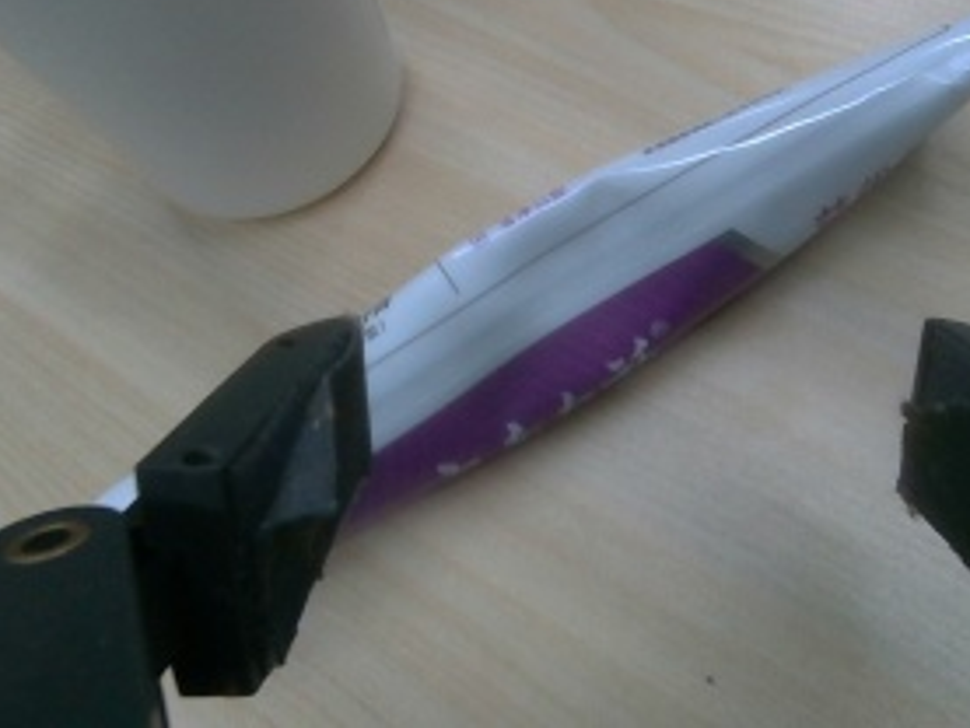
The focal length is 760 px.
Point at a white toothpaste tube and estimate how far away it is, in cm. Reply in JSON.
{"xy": [565, 295], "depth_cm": 13.9}
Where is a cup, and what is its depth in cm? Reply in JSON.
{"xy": [176, 1], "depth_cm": 13.3}
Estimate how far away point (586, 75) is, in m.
0.194
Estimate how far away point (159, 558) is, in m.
0.066
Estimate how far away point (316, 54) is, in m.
0.160
